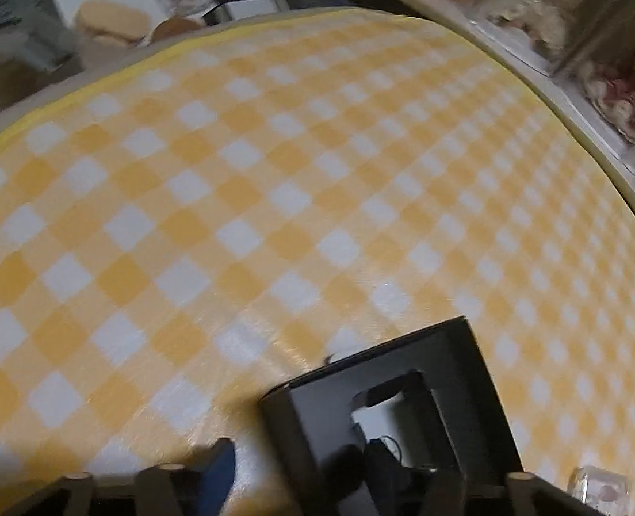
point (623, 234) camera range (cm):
39.2
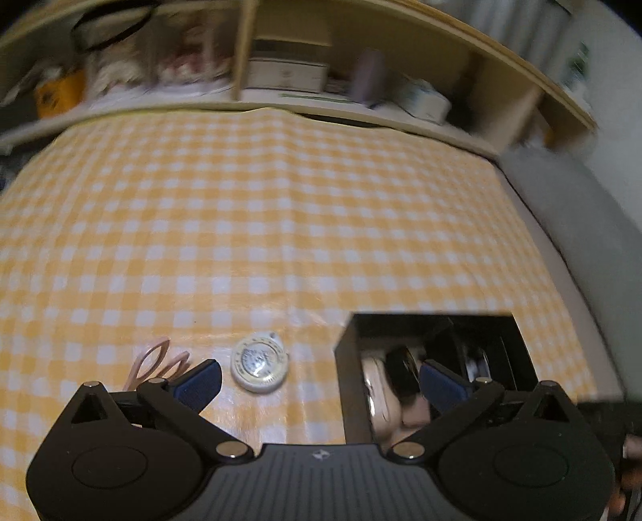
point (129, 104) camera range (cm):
42.5
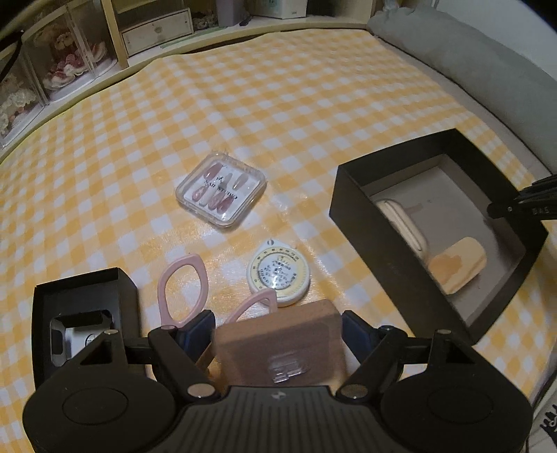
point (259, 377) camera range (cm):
12.1
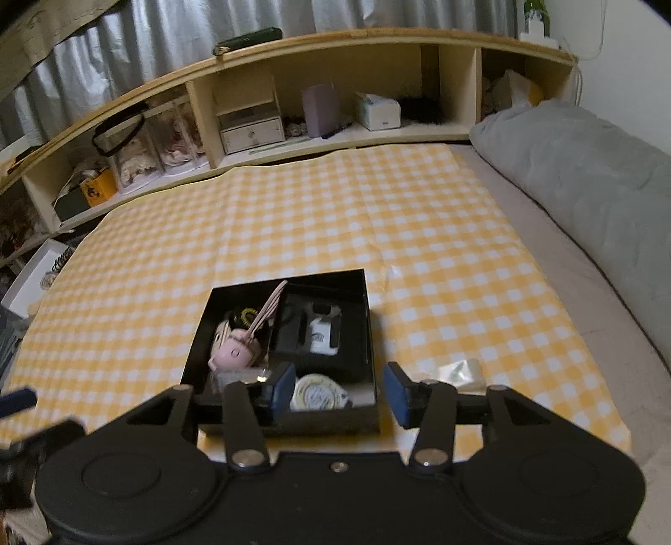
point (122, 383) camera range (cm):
35.1
